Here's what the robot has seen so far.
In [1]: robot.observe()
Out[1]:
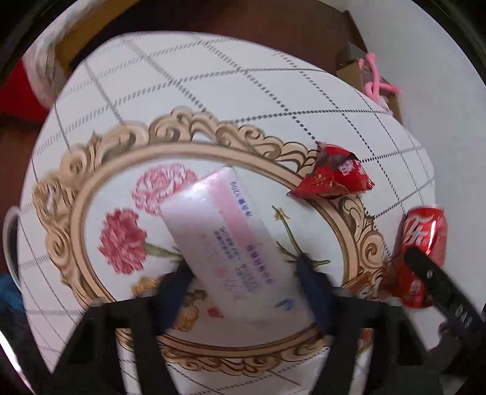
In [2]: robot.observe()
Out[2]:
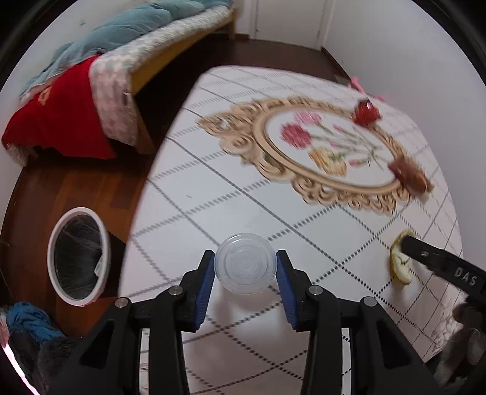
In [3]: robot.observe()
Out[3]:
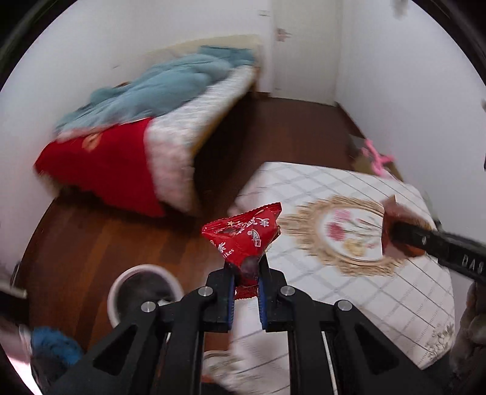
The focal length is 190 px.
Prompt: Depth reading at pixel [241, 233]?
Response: The depth is 10.2 cm.

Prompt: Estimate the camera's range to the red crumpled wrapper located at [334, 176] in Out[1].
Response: It's 12.1 cm away.

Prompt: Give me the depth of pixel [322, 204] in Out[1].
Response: Somewhere near 14.1 cm.

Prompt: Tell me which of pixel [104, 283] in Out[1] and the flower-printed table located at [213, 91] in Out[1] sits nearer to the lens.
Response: Pixel [104, 283] in Out[1], it seems.

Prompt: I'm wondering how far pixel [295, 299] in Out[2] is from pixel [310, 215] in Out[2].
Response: Estimated: 12.5 cm.

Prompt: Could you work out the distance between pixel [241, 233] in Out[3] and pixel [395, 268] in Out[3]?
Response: Straight line: 40.5 cm.

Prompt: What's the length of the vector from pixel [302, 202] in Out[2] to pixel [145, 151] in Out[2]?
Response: It's about 78.0 cm.

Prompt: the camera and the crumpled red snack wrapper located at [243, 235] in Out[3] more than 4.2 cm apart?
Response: yes

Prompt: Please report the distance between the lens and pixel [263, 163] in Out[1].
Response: Roughly 13.6 cm.

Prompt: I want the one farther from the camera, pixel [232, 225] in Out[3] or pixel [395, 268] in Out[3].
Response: It would be pixel [395, 268] in Out[3].

